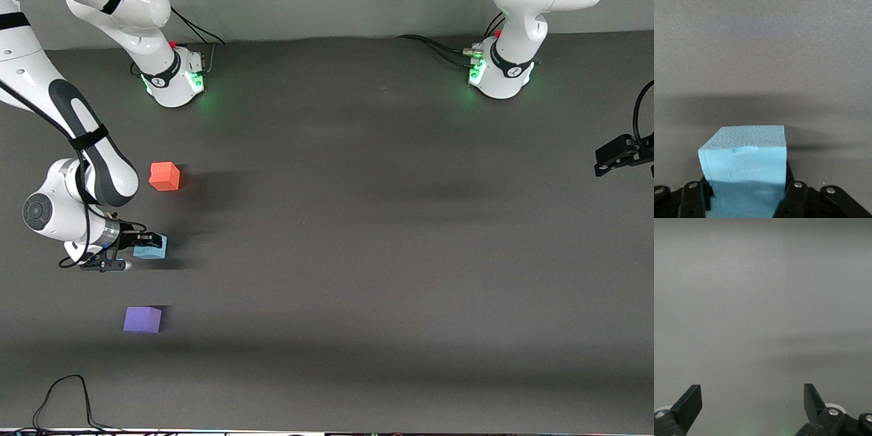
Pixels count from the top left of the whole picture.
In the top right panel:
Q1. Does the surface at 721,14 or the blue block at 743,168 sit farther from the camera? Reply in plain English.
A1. It's the surface at 721,14.

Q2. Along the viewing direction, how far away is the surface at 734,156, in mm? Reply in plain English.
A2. It's roughly 117 mm from the lens.

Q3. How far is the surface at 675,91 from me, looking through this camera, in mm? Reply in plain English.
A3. About 162 mm from the camera.

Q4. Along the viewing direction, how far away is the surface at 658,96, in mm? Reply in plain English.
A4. I'd say 165 mm.

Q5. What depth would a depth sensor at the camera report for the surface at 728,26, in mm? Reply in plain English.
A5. The depth is 144 mm.

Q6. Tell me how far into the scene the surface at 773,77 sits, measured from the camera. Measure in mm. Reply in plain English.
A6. Somewhere near 150 mm.

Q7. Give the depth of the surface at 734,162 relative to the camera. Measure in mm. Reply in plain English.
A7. About 118 mm.

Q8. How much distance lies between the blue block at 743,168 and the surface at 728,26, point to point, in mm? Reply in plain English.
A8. About 113 mm apart.

